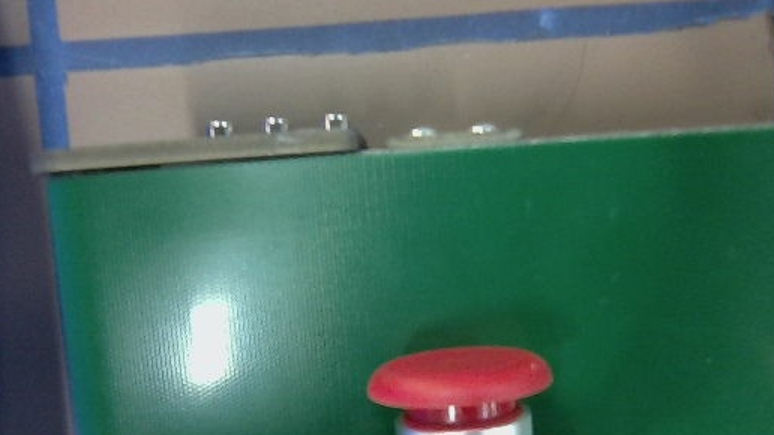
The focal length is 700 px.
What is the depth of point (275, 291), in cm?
16.8
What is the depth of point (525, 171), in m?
0.165
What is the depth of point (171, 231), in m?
0.166
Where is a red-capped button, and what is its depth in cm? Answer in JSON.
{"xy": [446, 378], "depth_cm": 14.5}
